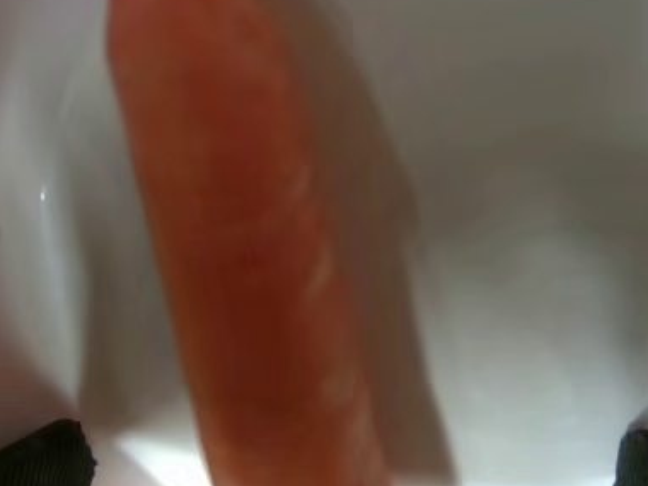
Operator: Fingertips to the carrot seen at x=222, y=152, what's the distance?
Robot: 5.6 centimeters.
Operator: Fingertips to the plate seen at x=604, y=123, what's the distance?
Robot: 6.5 centimeters.
